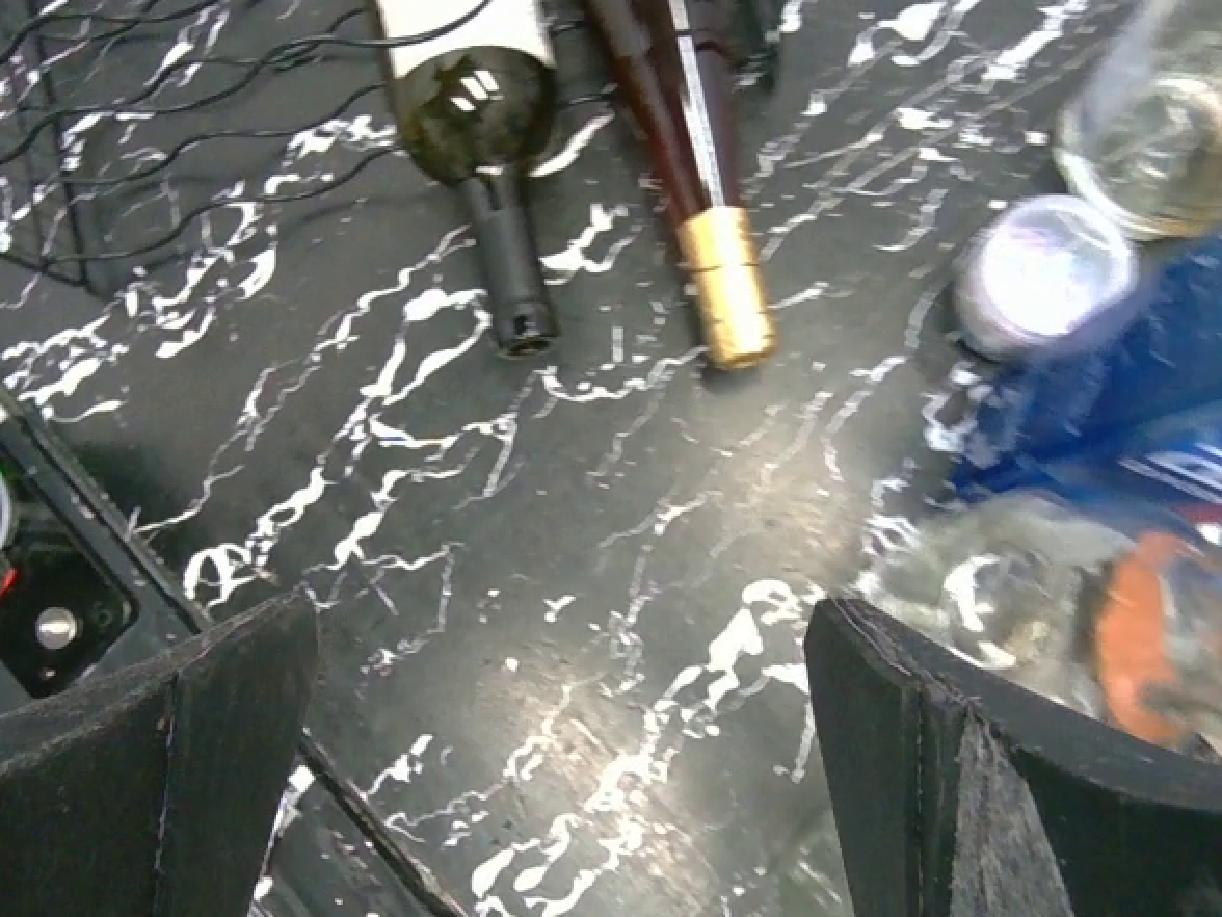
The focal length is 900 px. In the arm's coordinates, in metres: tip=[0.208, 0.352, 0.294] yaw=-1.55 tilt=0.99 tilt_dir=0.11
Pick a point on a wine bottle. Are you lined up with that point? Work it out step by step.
Wine bottle: at (470, 77)
Spot straight below the gripper: (662, 609)
Offset right in the image ≈ -0.071 m
Offset up in the image ≈ 0.215 m
Image right, in the arm's axes = (cos(yaw), sin(yaw)) = (cos(-1.55), sin(-1.55)) = (0.021, -1.000)
Image up, in the arm's axes = (-sin(yaw), cos(yaw)) = (1.000, 0.021)
Move = offset right * image right + offset up * image up = -0.071 * (0.021, -1.000) + 0.215 * (1.000, 0.021) = (0.214, 0.076) m
New position = tip + move = (0.208, 0.352) + (0.214, 0.076) = (0.422, 0.428) m
Distance to move = sqrt(0.214^2 + 0.076^2) = 0.227 m
Lined up (within 0.02 m)? 0.227 >= 0.02, so no
